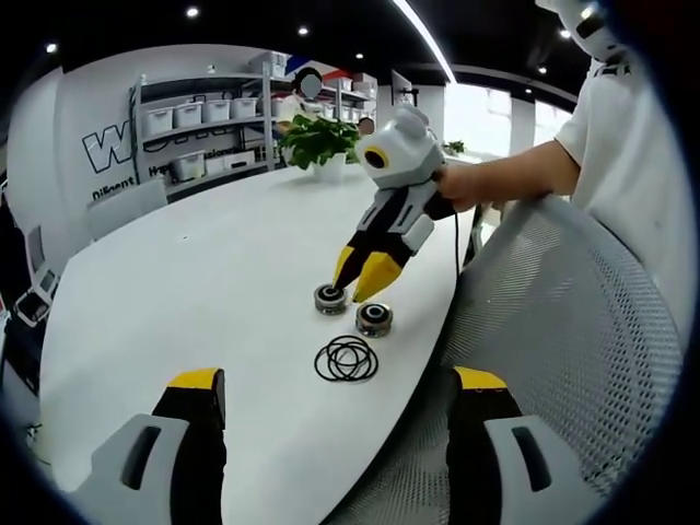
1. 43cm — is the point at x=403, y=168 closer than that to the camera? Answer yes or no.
yes
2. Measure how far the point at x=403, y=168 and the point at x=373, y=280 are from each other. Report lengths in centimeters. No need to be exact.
Just about 11cm.
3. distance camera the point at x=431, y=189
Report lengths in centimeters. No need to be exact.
21cm.
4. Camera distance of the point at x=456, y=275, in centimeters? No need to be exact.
It's 35cm away.
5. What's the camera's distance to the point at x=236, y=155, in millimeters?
Depth: 2231mm.
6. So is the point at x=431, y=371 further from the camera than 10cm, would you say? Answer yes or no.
yes
